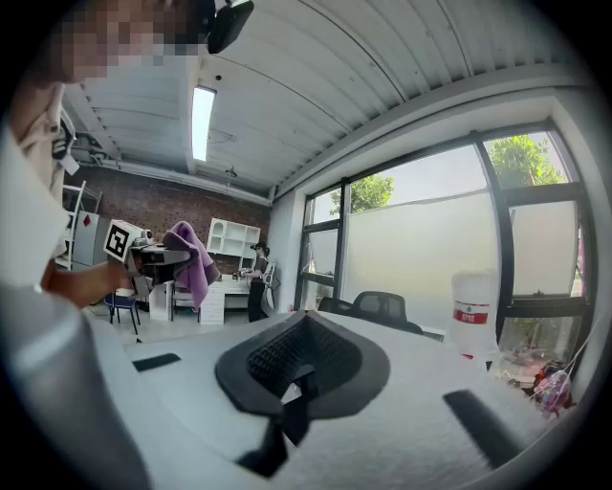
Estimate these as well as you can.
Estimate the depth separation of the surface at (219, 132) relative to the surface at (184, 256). The camera's distance to the surface at (219, 132) is greater than its distance to the surface at (184, 256) by 1.30 m.
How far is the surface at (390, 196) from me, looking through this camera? The surface at (390, 196) has a depth from the camera of 1.51 m.
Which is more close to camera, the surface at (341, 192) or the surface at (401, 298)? For the surface at (341, 192) versus the surface at (401, 298), closer to the camera is the surface at (401, 298).
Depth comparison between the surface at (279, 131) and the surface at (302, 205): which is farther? Between the surface at (279, 131) and the surface at (302, 205), the more distant from the lens is the surface at (302, 205).
